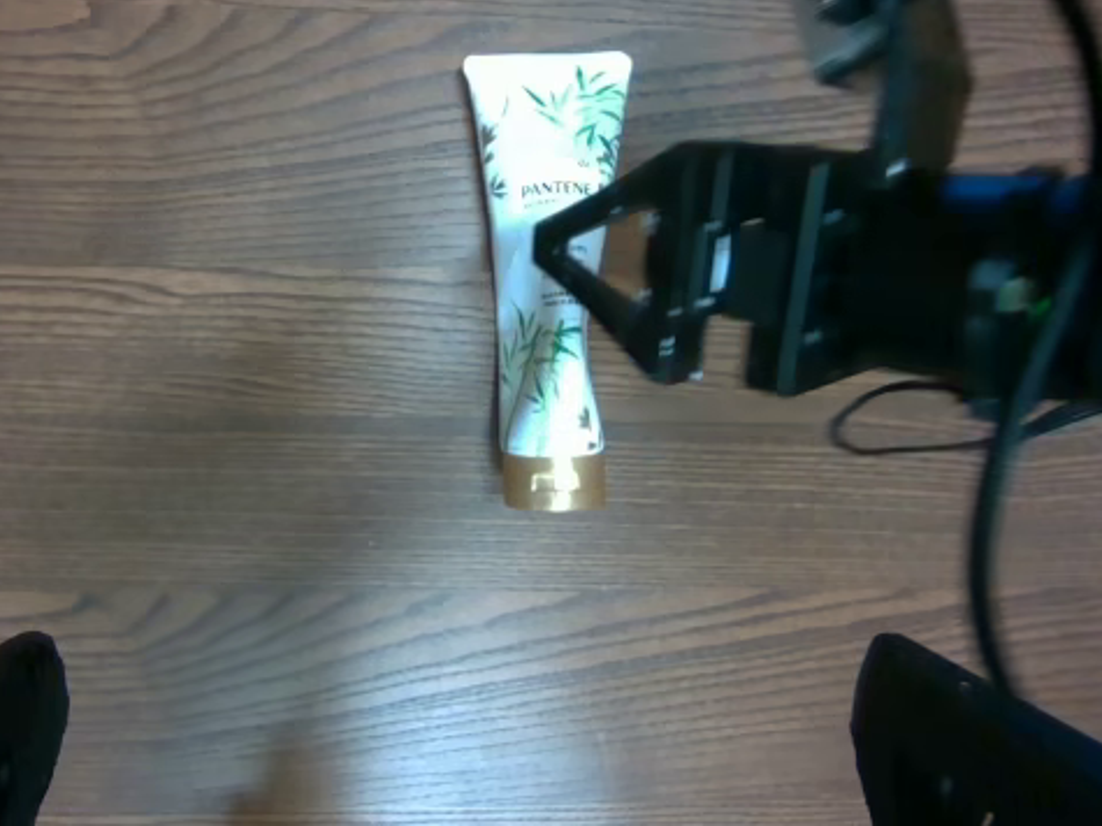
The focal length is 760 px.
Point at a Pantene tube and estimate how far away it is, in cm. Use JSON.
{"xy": [548, 96], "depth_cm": 34.4}
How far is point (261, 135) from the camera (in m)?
0.359
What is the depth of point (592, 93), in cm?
34.6
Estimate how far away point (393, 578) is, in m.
0.388
